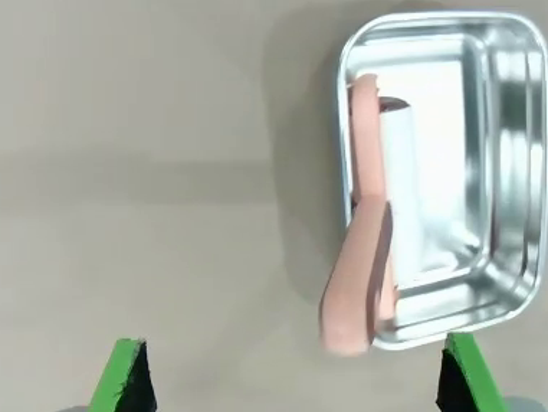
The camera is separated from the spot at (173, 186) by 11.9 inches.
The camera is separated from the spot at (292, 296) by 13.1 inches.
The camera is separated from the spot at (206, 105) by 11.5 inches.
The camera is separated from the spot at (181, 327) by 12.8 inches.
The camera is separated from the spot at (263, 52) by 11.4 inches.
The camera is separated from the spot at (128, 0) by 10.6 inches.
